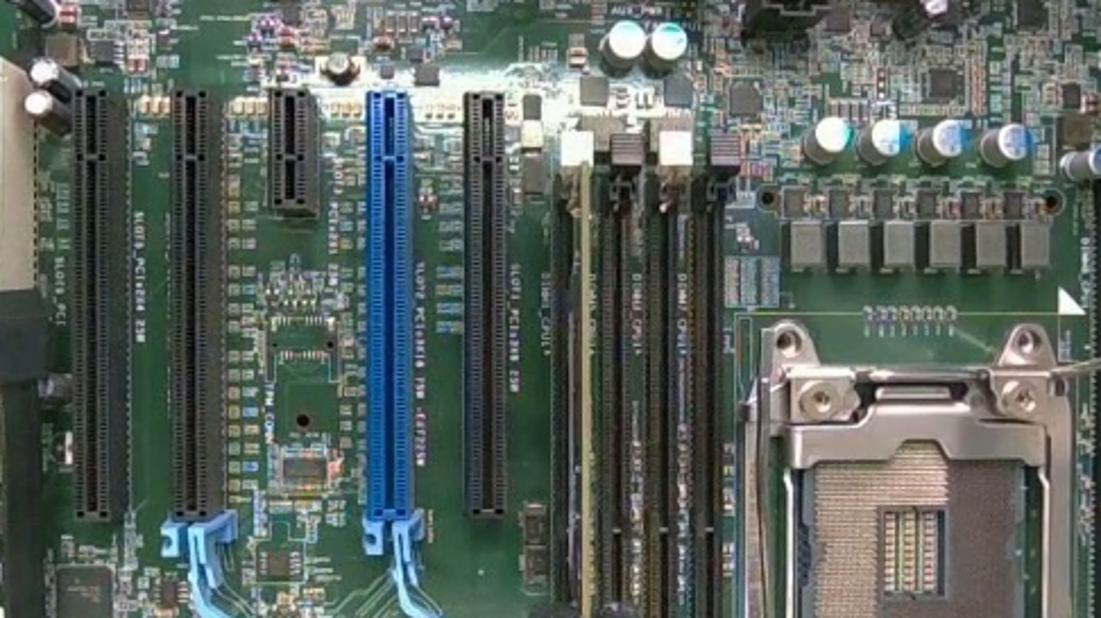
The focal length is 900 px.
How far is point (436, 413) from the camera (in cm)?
19.6
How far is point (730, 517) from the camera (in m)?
0.199
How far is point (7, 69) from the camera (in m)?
0.180
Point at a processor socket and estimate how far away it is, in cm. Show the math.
Position in the image: (907, 492)
Opposite edges: (744, 546), (1070, 546)
Apparent size = 1070 - 744 = 326 px
Real size ≈ 7.6 cm
Depth = focal length × real size / apparent size = 900 × 7.6 / 326 = 21.0 cm
